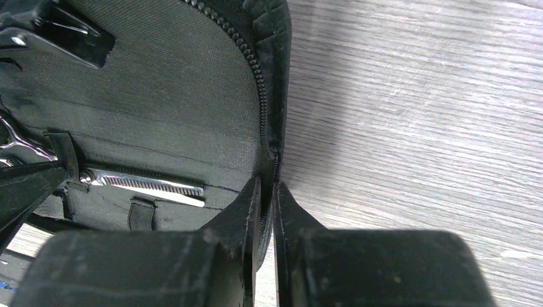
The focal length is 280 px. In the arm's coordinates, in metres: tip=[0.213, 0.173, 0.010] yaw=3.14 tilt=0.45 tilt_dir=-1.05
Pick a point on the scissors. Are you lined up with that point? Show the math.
Scissors: at (16, 141)
Spot straight below the gripper: (267, 185)
Offset right in the image ≈ -0.152 m
Offset up in the image ≈ 0.015 m
Image right, in the arm's axes = (cos(yaw), sin(yaw)) = (cos(3.14), sin(3.14)) = (-1.000, 0.002)
Image up, in the arm's axes = (-sin(yaw), cos(yaw)) = (-0.002, -1.000)
Move = offset right × image right + offset up × image up = -0.152 × (-1.000, 0.002) + 0.015 × (-0.002, -1.000) = (0.152, -0.015) m
Goal = tip + move = (0.213, 0.173) + (0.152, -0.015) = (0.365, 0.158) m
Length of the move = √(0.152² + (-0.015)²) = 0.153 m
Lined up (within 0.02 m)? 0.153 ≥ 0.02, so no
